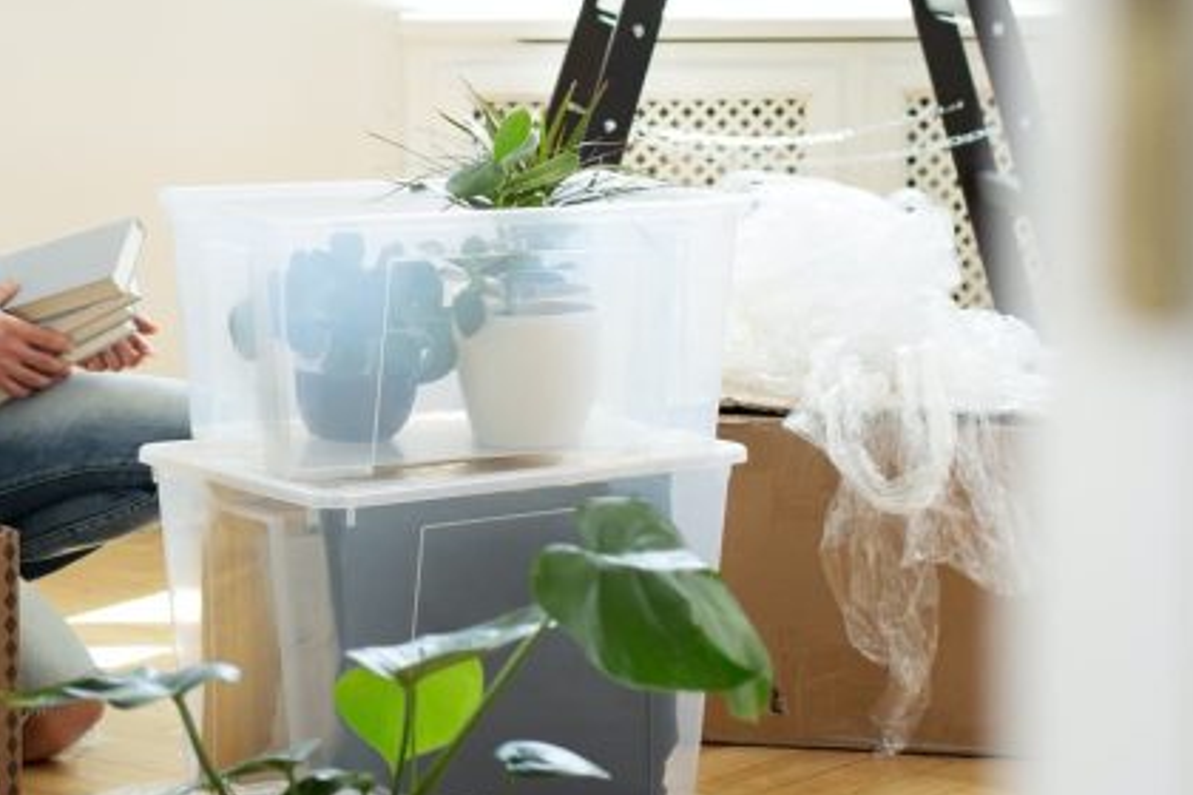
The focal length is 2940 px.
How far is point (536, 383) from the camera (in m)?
2.71
